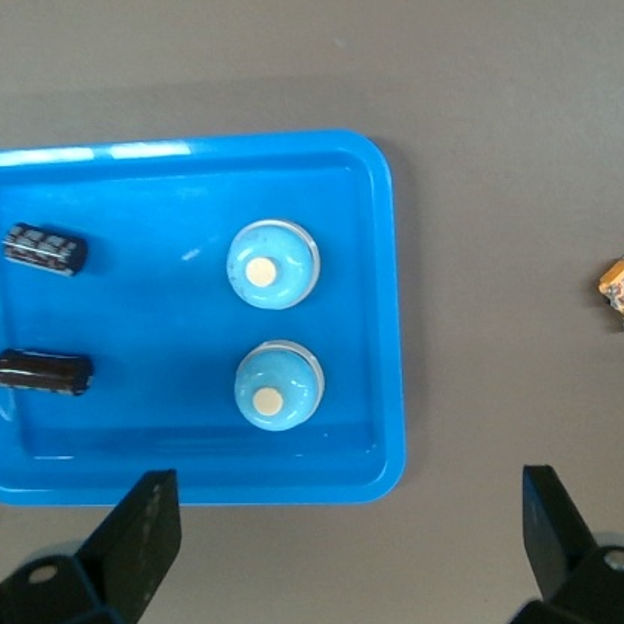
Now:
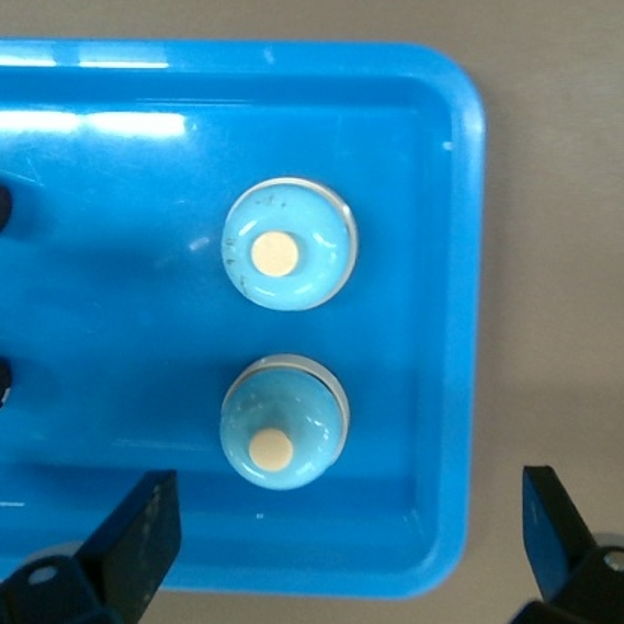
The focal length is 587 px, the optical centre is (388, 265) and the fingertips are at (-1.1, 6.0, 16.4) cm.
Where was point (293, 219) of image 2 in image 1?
[272, 248]
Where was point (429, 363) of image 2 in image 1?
[372, 340]
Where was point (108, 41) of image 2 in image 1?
[147, 141]
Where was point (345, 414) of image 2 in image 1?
[319, 378]
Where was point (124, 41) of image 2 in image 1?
[158, 140]
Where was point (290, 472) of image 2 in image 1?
[282, 417]
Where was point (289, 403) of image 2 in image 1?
[279, 371]
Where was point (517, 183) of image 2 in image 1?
[424, 212]
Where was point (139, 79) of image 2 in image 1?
[168, 163]
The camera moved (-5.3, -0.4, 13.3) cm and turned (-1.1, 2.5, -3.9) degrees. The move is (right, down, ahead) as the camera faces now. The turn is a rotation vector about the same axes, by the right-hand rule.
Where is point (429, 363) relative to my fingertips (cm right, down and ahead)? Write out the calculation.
In image 1: (372, 340)
Lens distortion: small
Corrected for the turn = (372, 340) rotated by (1.1, -2.5, 3.9) degrees = (342, 327)
Parallax in x = 342 − 429 = -87 px
Pixels from centre = 342 − 388 = -46 px
Depth = (focal length × move right − pixels from centre × move ahead) / parallax = (587 × (-5.3) − (-46) × 13.3) / (-87) = (-3111.1 − (-611.8)) / (-87) = -2499.3 / (-87) = 28.7 cm
Right of the camera = (x − centre x) × depth / focal length = (429 − 388) × 28.7 / 587 = 2.0 cm
Down from the camera = (y − centre y) × depth / focal length = (363 − 265) × 28.7 / 587 = 4.8 cm
From the fingertips = (right, down, depth) − fingertips = (2.0, 4.8, 28.7) − (-1.1, 6.0, 16.4) = (3.1, -1.2, 12.3) cm
Between the fingers? no
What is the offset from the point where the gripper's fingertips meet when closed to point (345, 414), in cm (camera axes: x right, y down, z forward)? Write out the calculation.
In image 1: (319, 378)
Lens distortion: small
Corrected for the turn = (319, 378) rotated by (1.1, -2.5, 3.9) degrees = (286, 361)
Parallax in x = 286 − 345 = -59 px
Pixels from centre = 286 − 388 = -102 px
Depth = (focal length × move right − pixels from centre × move ahead) / parallax = (587 × (-5.3) − (-102) × 13.3) / (-59) = (-3111.1 − (-1356.6)) / (-59) = -1754.5 / (-59) = 29.7 cm
Right of the camera = (x − centre x) × depth / focal length = (345 − 388) × 29.7 / 587 = -2.2 cm
Down from the camera = (y − centre y) × depth / focal length = (414 − 265) × 29.7 / 587 = 7.5 cm
From the fingertips = (right, down, depth) − fingertips = (-2.2, 7.5, 29.7) − (-1.1, 6.0, 16.4) = (-1.1, 1.5, 13.3) cm
Between the fingers? no
